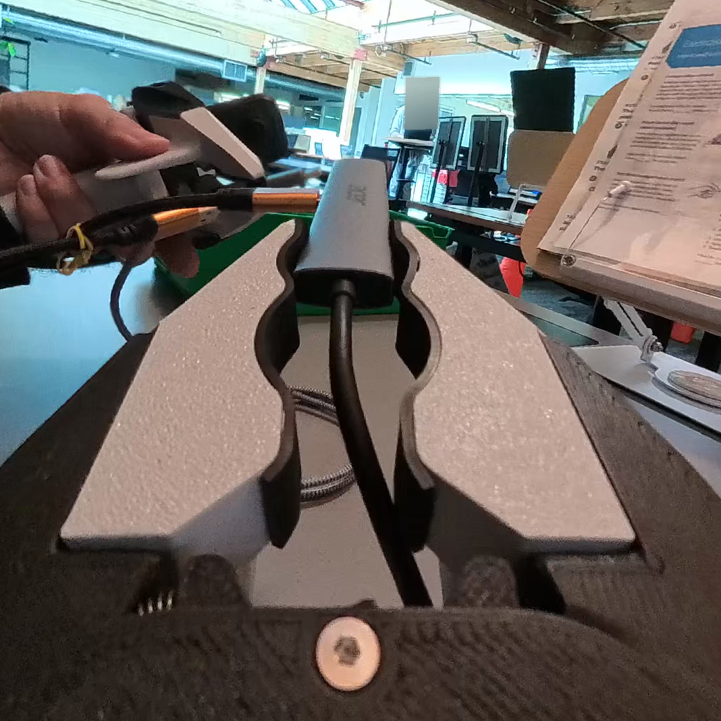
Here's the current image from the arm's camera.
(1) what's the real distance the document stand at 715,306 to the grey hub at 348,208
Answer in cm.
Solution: 35.7
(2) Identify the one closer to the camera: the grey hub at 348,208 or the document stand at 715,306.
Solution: grey hub
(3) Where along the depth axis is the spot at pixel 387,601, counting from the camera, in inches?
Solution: 9.0
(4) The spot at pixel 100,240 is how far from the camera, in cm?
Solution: 21.0
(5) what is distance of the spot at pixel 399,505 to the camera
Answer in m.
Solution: 0.084
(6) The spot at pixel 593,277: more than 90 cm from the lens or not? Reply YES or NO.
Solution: NO
